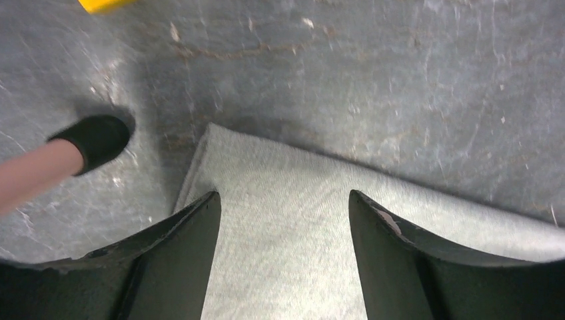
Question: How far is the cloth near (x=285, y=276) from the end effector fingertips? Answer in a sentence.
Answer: The cloth near (x=285, y=276) sits 8 cm from the gripper's fingertips.

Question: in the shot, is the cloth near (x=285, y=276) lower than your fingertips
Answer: Yes.

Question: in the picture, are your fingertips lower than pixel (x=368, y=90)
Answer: Yes.

